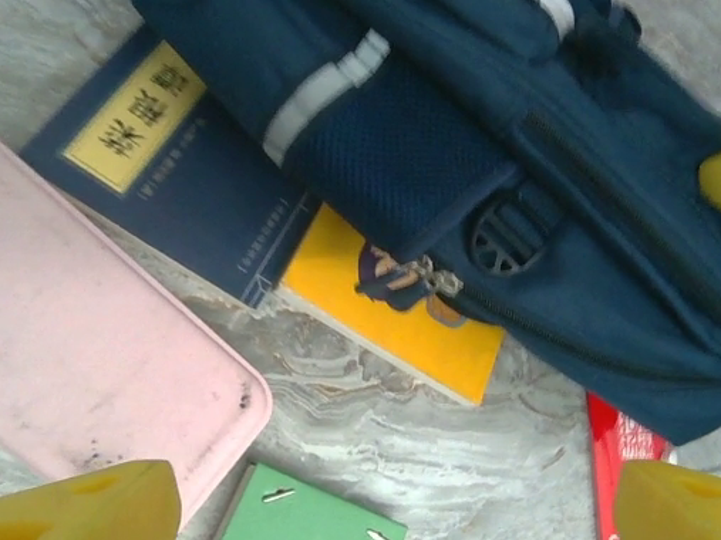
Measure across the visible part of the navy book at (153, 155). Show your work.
Actual span ≈ 13.4 cm
Edges: (81, 88), (282, 275)
Apparent span = √((282 − 81)² + (275 − 88)²) = 275 px
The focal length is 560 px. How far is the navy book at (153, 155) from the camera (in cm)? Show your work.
Depth = focal length × actual span ÷ apparent span = 560 × 13.4 ÷ 275 = 27.3 cm
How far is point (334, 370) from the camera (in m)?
0.317
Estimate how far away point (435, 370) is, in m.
0.330
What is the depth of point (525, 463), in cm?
36.3
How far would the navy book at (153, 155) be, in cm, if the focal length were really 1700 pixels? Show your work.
Depth = focal length × actual span ÷ apparent span = 1700 × 13.4 ÷ 275 = 82.8 cm
